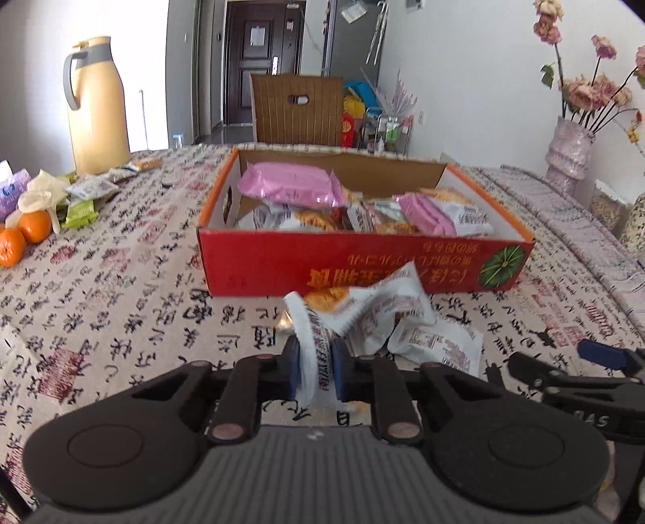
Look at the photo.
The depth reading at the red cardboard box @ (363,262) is 24.5 cm.
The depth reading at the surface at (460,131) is 131.8 cm.
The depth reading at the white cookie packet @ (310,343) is 12.2 cm.
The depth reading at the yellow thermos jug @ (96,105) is 41.7 cm.
